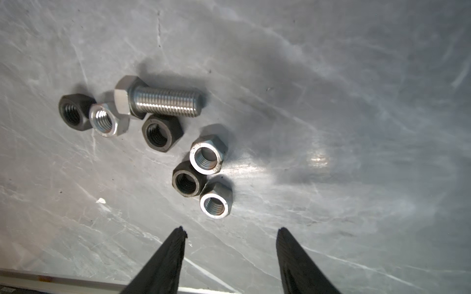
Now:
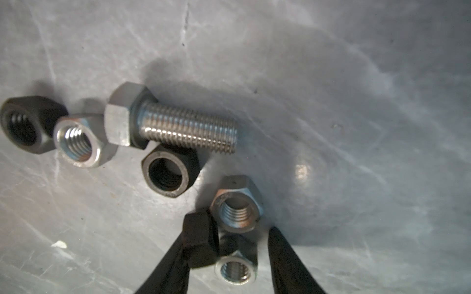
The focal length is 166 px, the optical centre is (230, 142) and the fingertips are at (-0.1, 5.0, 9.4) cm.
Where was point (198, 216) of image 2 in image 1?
[182, 165]
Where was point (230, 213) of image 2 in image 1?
[206, 164]
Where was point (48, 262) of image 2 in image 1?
[95, 215]
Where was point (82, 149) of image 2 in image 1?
[106, 125]
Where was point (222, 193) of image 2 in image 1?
[193, 144]
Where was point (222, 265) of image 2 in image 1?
[204, 200]
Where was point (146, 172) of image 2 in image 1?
[145, 135]
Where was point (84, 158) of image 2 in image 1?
[108, 131]
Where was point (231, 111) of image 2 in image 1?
[197, 88]
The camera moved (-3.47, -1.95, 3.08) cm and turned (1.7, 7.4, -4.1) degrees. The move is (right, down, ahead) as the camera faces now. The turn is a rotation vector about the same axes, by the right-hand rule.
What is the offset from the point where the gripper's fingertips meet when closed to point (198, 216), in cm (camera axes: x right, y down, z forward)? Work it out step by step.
Same point in image 1: (182, 165)
Lens distortion: small
Corrected for the turn = (182, 165) rotated by (-1.7, -7.4, 4.1) degrees = (156, 167)
Shift in y = 167 - 216 = -49 px
Pixels from centre = 167 - 142 = 25 px
Depth = (focal length * move down - pixels from centre * move ahead) / shift = (166 * (-1.95) - 25 * 3.08) / (-49) = (-323.7 - 77) / (-49) = -400.7 / (-49) = 8.2 cm
Right of the camera ~ -1.6 cm
Down from the camera ~ 3.4 cm
Offset = (right, down, depth) - fingertips = (-1.6, 3.4, 8.2) - (-0.1, 5.0, 9.4) = (-1.5, -1.6, -1.2) cm
Would the fingertips close on that exact spot? no
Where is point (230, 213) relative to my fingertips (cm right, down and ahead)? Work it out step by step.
Same point in image 1: (206, 164)
Lens distortion: small
Corrected for the turn = (206, 164) rotated by (-1.7, -7.4, 4.1) degrees = (182, 167)
Shift in x = 182 - 230 = -48 px
Pixels from centre = 182 - 230 = -48 px
Depth = (focal length * move right - pixels from centre * move ahead) / shift = (166 * (-3.47) - (-48) * 3.08) / (-48) = (-576.02 - (-147.84)) / (-48) = -428.18 / (-48) = 8.9 cm
Right of the camera ~ 0.0 cm
Down from the camera ~ 3.6 cm
Offset = (right, down, depth) - fingertips = (0.0, 3.6, 8.9) - (-0.1, 5.0, 9.4) = (0.1, -1.4, -0.5) cm
Would the fingertips close on that exact spot? maybe
